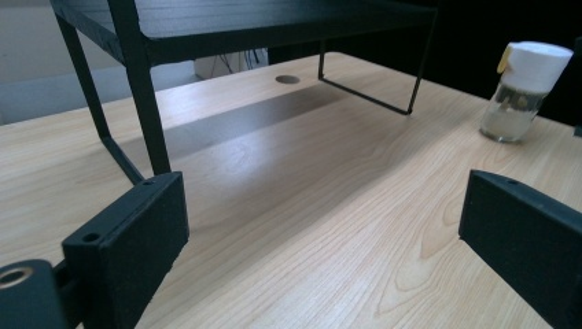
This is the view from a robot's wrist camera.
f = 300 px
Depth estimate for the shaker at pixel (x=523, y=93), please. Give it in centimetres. 39.6 centimetres
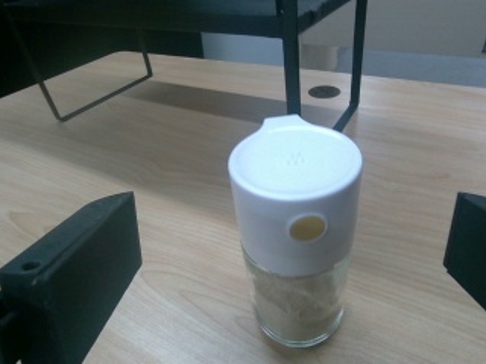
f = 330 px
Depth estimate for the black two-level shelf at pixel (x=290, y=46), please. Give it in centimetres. 27.0 centimetres
